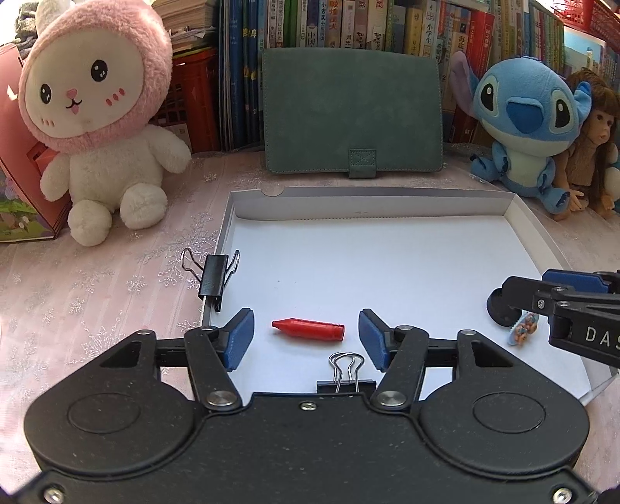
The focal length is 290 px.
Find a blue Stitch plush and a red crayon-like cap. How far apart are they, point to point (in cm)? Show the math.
Blue Stitch plush: at (530, 128), depth ≈ 23.7 cm
Red crayon-like cap: at (308, 329), depth ≈ 17.6 cm
Difference in the image plane ≈ 31.4 cm
Depth difference = 23.7 − 17.6 = 6.1 cm
Total distance = √(difference in the image plane² + depth difference²) = √(31.4² + 6.1²) = 32.0 cm
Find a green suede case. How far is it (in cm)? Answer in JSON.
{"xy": [350, 112], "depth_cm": 29.5}
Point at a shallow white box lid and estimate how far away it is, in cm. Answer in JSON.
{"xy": [372, 201], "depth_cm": 25.7}
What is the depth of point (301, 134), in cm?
29.8
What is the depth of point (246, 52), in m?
0.282
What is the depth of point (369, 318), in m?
0.127
